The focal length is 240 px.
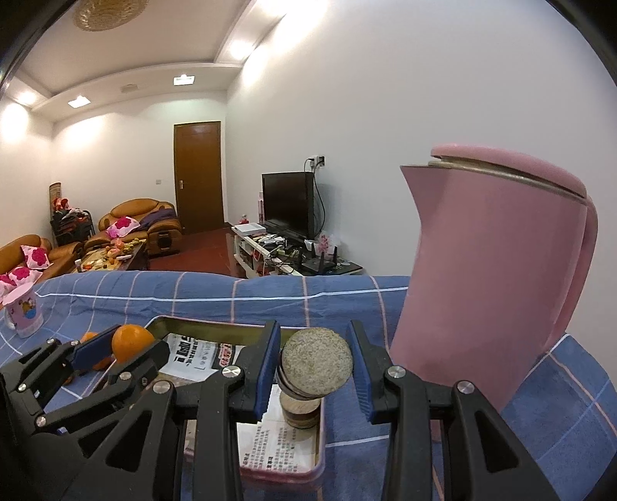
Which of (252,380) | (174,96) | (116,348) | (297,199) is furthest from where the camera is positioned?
(174,96)

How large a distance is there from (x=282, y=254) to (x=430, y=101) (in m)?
1.219

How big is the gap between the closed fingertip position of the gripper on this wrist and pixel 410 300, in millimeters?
89

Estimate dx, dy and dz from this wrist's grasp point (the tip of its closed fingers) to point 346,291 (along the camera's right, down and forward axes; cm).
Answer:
(4.1, -0.5, 15.2)

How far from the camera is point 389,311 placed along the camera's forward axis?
26.6cm

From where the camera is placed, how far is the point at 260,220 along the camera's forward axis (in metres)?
2.388

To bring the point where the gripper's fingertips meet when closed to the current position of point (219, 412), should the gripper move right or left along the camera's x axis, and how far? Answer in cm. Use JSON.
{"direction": "left", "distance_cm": 2.7}

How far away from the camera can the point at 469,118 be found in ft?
2.079

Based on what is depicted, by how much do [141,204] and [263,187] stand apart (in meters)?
2.531

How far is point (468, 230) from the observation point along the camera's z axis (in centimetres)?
10.0

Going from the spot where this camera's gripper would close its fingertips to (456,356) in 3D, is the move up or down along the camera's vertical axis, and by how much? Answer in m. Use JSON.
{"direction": "down", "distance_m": 0.020}

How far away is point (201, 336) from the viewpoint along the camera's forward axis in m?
0.246

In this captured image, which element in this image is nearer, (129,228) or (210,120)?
(129,228)

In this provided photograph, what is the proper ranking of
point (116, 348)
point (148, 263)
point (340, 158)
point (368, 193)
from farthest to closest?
point (148, 263)
point (340, 158)
point (368, 193)
point (116, 348)

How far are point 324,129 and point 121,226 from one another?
303.4cm

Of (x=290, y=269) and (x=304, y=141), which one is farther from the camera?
(x=304, y=141)

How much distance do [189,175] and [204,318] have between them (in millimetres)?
4248

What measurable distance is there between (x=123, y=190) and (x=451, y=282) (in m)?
4.540

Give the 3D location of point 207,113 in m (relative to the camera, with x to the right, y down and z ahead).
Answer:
(-1.901, -2.790, 3.390)

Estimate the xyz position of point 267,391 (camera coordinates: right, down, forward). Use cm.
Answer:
(-1.5, 4.5, 7.5)

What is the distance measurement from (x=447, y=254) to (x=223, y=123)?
470.0cm

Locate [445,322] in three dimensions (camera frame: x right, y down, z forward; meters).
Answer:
(0.083, 0.035, 0.126)

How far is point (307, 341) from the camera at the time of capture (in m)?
0.099

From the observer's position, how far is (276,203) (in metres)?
1.852

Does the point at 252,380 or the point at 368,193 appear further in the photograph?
the point at 368,193

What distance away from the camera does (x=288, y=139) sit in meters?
1.846

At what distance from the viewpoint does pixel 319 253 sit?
142.1cm
